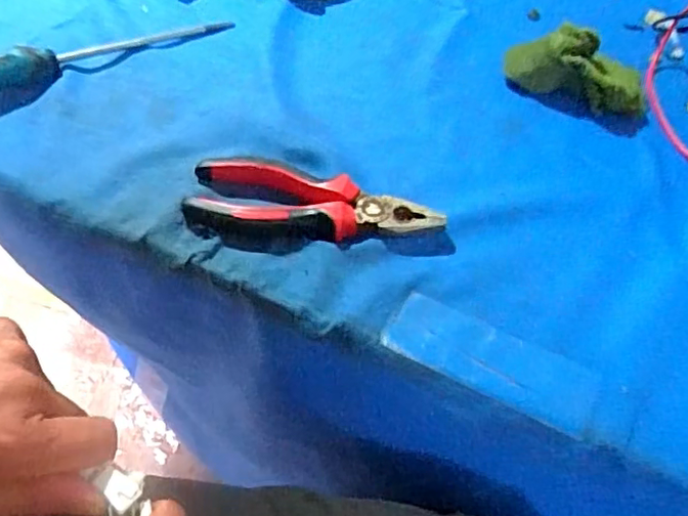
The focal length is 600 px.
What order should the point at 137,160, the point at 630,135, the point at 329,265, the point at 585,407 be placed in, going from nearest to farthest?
1. the point at 585,407
2. the point at 329,265
3. the point at 137,160
4. the point at 630,135

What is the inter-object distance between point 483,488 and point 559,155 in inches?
9.35

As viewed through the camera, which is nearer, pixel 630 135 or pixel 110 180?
pixel 110 180

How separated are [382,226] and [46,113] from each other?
251 mm

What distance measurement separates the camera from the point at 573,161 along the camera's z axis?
435mm

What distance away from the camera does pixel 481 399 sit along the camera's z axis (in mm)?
320

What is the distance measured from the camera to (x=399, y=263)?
0.36 m

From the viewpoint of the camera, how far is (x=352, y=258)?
1.187ft

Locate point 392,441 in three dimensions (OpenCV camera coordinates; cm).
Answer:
(2.9, 11.0, 36.2)

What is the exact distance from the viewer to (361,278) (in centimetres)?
35.4

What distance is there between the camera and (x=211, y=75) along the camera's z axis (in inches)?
18.24

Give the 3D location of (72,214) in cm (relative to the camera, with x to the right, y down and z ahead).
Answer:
(-16.9, -2.7, 37.5)

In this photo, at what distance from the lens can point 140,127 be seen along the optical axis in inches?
16.69

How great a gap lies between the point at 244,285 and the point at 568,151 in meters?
0.26

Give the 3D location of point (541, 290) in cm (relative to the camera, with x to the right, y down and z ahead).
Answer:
(11.8, 1.9, 36.1)

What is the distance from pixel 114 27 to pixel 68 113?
0.361 ft

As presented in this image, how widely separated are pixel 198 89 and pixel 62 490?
0.29m

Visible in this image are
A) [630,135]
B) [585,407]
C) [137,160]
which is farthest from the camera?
[630,135]

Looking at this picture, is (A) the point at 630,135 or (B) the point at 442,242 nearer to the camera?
(B) the point at 442,242

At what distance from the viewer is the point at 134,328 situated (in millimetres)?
445

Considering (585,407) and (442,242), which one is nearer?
(585,407)

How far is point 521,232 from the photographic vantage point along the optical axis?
1.267 ft

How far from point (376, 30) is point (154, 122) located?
0.21 m
